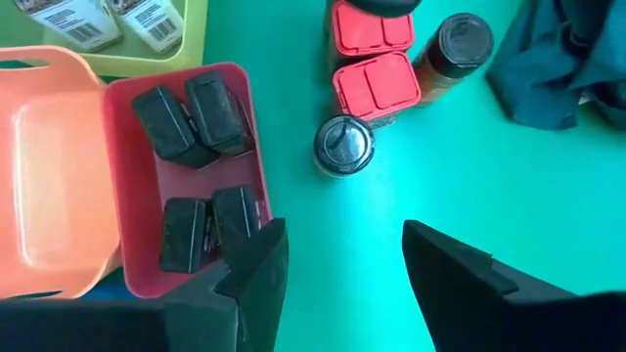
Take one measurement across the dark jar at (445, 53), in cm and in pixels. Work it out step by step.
Physical span ≈ 4.0 cm
Edges: (432, 36), (463, 77)
Apparent span = √((463 − 432)² + (77 − 36)²) = 51 px
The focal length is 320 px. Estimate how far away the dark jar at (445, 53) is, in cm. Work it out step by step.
Distance from the camera = focal length × physical span / apparent span = 320 × 4.0 / 51 = 25.1 cm
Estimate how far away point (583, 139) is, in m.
0.34
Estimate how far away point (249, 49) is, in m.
0.34
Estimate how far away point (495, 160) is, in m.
0.34
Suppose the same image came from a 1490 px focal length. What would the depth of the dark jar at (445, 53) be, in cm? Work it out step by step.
Distance from the camera = focal length × physical span / apparent span = 1490 × 4.0 / 51 = 116.9 cm
